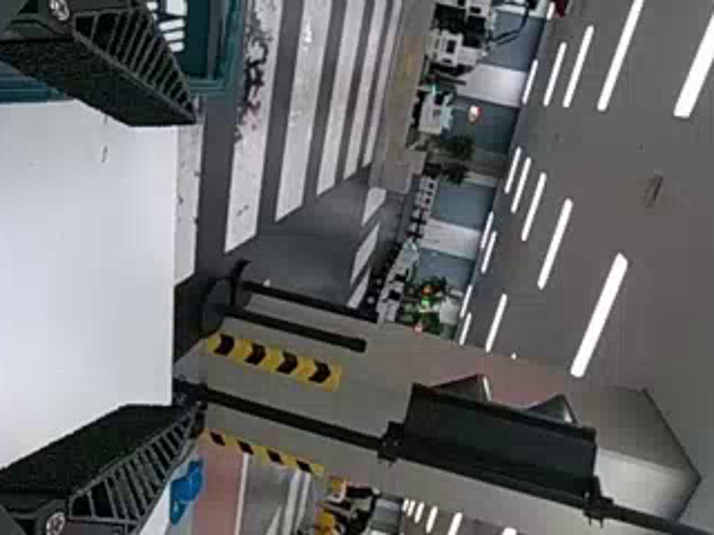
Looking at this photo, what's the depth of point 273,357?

2731 mm

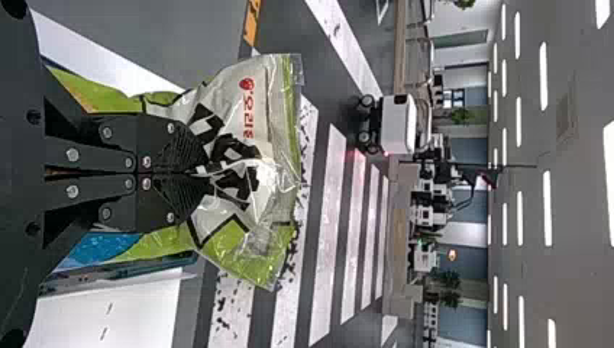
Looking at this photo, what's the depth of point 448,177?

9583 mm

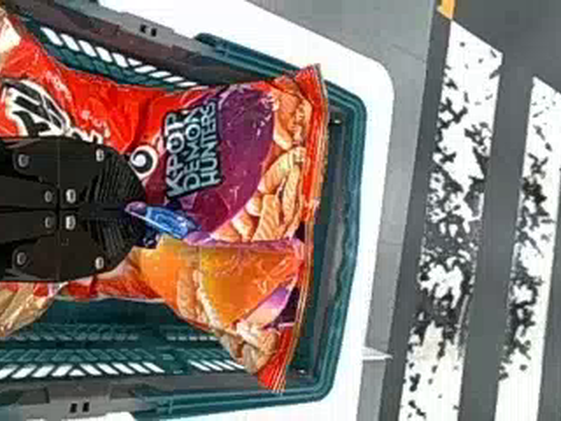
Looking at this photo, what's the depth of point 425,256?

1682 mm

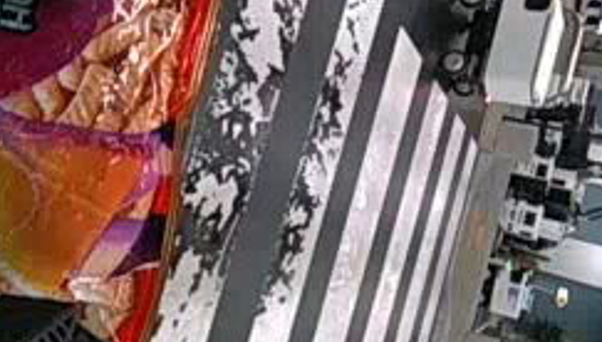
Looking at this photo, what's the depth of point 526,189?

8455 mm

